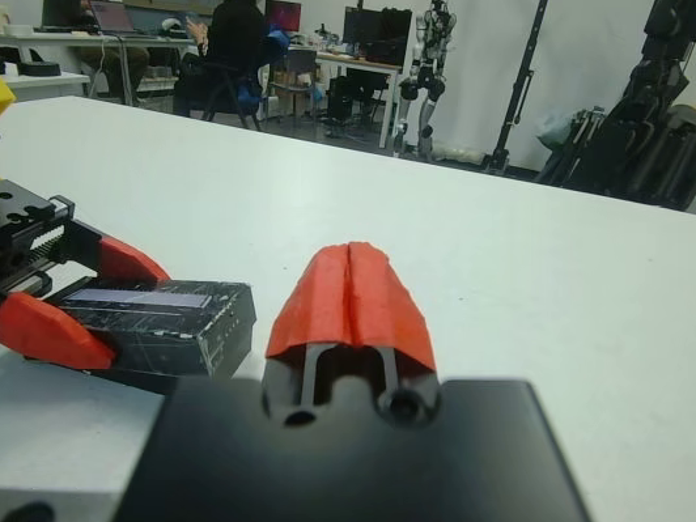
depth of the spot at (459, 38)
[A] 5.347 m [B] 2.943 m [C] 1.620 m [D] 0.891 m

[B] 2.943 m

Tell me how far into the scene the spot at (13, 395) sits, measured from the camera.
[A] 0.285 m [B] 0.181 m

[B] 0.181 m

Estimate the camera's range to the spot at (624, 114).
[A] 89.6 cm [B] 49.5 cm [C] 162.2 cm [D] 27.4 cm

[C] 162.2 cm

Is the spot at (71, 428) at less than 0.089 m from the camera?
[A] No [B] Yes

[A] No

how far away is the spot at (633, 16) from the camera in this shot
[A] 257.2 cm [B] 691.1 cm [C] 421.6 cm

[A] 257.2 cm

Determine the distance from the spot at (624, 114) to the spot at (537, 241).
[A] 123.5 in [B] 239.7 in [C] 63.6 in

[C] 63.6 in

